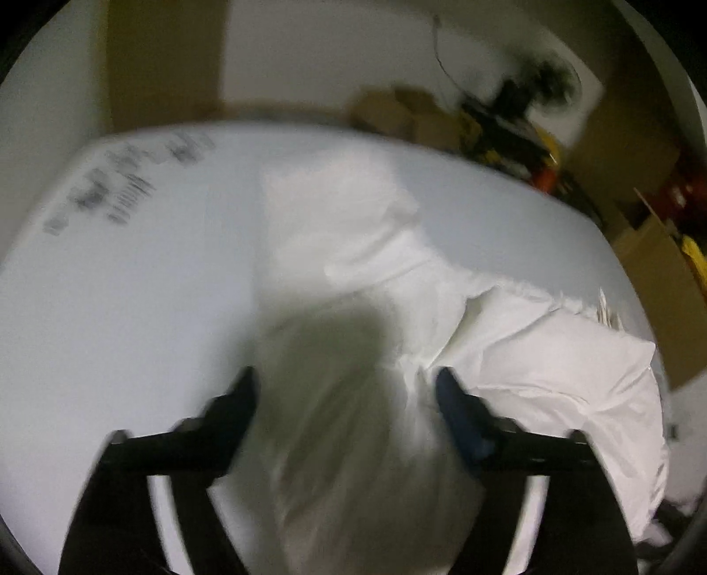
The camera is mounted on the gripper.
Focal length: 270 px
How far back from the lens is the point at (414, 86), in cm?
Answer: 126.5 centimeters
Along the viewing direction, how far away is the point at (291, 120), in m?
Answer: 1.253 meters
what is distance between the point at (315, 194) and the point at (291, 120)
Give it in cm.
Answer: 135.3 centimeters
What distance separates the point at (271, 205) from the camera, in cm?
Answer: 25.3 centimeters
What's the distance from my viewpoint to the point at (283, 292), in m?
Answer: 0.203 meters
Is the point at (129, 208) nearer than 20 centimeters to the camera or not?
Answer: no
